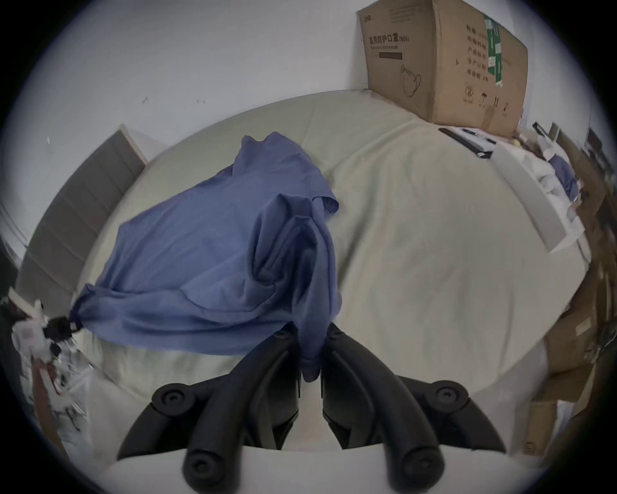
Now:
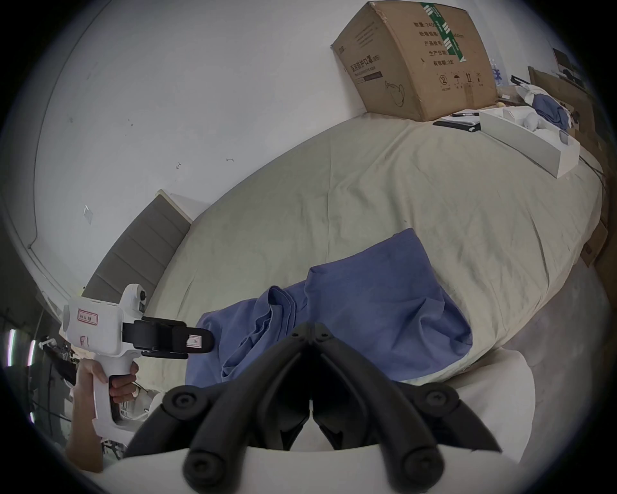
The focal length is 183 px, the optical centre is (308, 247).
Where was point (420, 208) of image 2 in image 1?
[397, 235]
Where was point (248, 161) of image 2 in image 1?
[221, 106]
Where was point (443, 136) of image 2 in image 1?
[446, 149]
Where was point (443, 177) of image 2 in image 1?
[435, 201]
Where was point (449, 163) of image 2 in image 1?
[445, 186]
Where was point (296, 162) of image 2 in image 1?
[270, 121]
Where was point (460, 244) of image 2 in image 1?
[430, 302]
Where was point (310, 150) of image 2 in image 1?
[291, 111]
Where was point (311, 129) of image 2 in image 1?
[300, 88]
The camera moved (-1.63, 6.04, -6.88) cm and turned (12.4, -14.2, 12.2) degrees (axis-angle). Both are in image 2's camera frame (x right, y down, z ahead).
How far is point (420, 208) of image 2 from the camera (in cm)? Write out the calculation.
Same point in image 1: (397, 235)
Lens distortion: too large to triangulate
Depth by eye ≈ 25.2 cm
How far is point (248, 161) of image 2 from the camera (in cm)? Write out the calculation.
Same point in image 1: (221, 106)
Lens distortion: too large to triangulate
Depth by eye ≈ 107.8 cm
